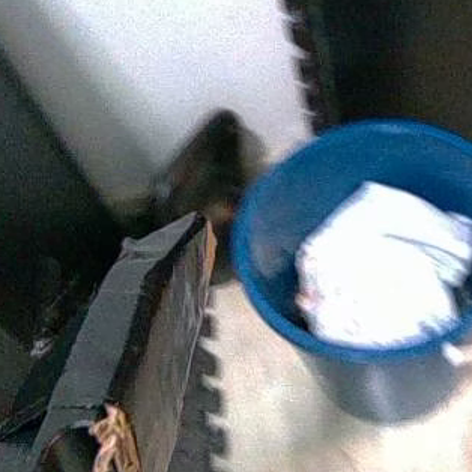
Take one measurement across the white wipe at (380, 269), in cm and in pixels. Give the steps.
Physical size: about 20.2 cm
Edges: (301, 246), (451, 291)
Size in the image = sqrt((451 - 301)^2 + (291 - 246)^2) = 157 px
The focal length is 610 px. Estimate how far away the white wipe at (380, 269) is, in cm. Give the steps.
Distance = focal length * physical size / size in the image = 610 * 20.2 / 157 = 78.5 cm
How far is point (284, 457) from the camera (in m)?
0.802
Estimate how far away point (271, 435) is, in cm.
82.3
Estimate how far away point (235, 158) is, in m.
0.938
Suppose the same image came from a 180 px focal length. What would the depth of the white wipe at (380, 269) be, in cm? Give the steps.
Distance = focal length * physical size / size in the image = 180 * 20.2 / 157 = 23.2 cm
